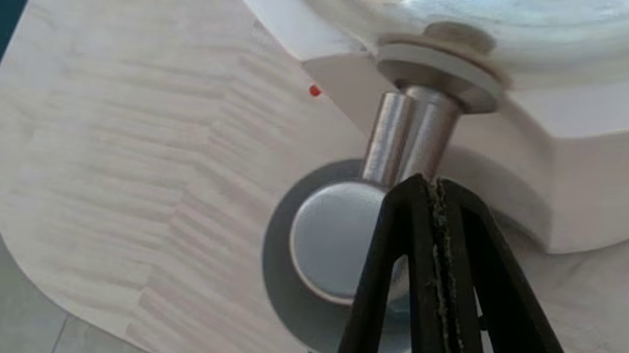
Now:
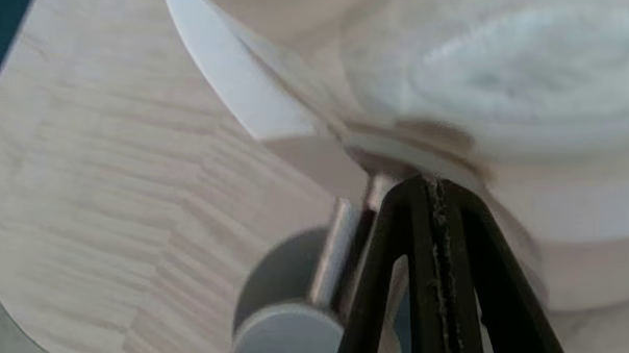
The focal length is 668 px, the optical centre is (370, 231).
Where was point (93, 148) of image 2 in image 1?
[104, 114]
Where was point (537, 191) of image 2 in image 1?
[551, 94]
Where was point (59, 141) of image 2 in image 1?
[71, 108]
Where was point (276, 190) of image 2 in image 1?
[285, 149]
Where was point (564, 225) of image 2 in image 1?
[575, 124]
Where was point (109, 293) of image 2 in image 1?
[125, 252]
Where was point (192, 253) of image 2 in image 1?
[204, 212]
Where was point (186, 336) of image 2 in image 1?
[201, 291]
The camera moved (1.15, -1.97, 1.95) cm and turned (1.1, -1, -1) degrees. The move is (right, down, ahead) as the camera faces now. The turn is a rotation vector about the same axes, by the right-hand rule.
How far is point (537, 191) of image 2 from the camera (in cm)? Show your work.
In image 1: (551, 94)
Lens distortion: small
Corrected for the turn = (551, 94) rotated by (-1.1, 1, 1) degrees = (565, 110)
Disparity in y = 110 - 191 = -81 px
Pixels from centre = 110 - 231 = -121 px
Depth = (focal length · move down - pixels from centre · move ahead) / disparity = (668 · (-1.97) - (-121) · 1.95) / (-81) = (-1315.96 - (-235.95)) / (-81) = -1080.01 / (-81) = 13.3 cm
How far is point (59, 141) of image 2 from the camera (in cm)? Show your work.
In image 1: (71, 108)
Lens distortion: small
Corrected for the turn = (71, 108) rotated by (-1.1, 1, 1) degrees = (88, 117)
Disparity in x = 88 - 59 = 29 px
Pixels from centre = 88 - 370 = -282 px
Depth = (focal length · move right - pixels from centre · move ahead) / disparity = (668 · 1.15 - (-282) · 1.95) / 29 = (768.2 - (-549.9)) / 29 = 1318.1 / 29 = 45.5 cm
